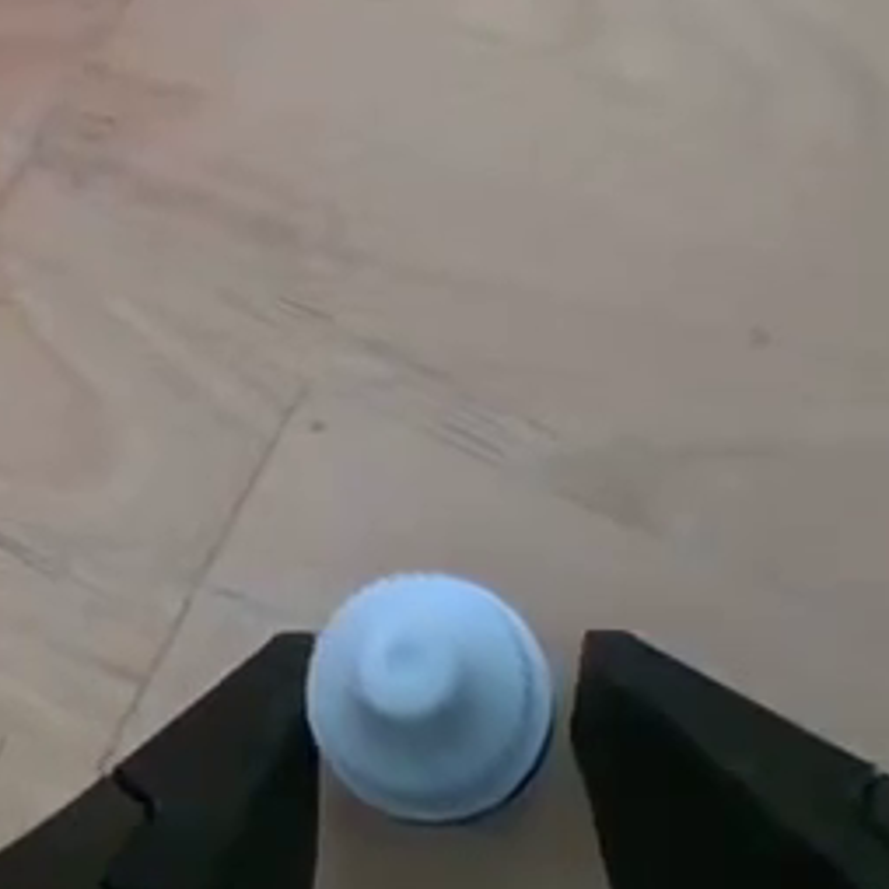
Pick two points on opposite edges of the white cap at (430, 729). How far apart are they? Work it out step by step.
Real size: about 2.1 cm
Opposite edges: (430, 575), (430, 824)
Apparent size = 824 - 575 = 249 px
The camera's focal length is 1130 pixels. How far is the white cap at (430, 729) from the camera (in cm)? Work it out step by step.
Distance from the camera = focal length * real size / apparent size = 1130 * 2.1 / 249 = 9.5 cm
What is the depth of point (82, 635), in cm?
11.5
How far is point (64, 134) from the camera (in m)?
0.131
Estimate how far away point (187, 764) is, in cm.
7.6
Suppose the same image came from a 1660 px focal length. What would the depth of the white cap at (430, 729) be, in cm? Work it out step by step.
Distance from the camera = focal length * real size / apparent size = 1660 * 2.1 / 249 = 14.0 cm
